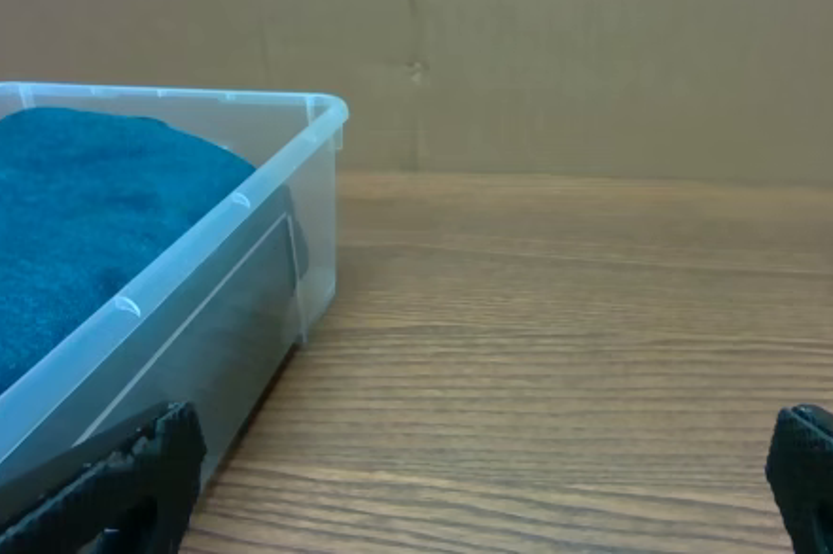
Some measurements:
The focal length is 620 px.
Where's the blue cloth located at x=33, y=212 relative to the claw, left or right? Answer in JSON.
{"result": "left"}
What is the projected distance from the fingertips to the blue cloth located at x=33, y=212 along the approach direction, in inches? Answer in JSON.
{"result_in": 7.8}
